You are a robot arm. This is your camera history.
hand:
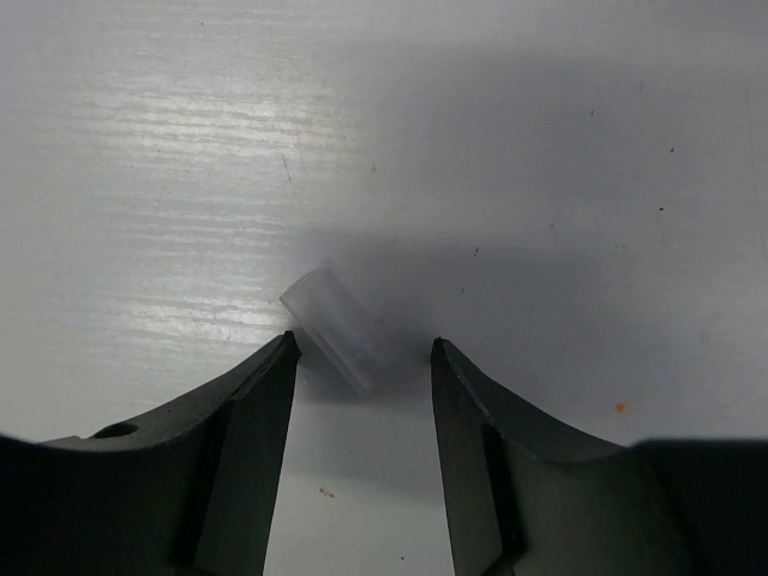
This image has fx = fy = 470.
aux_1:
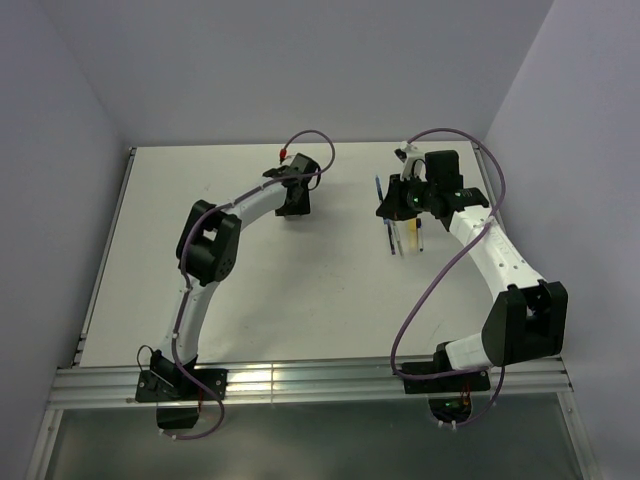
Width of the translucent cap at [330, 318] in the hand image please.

~0.8 inches

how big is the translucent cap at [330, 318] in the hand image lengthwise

~1.5 inches

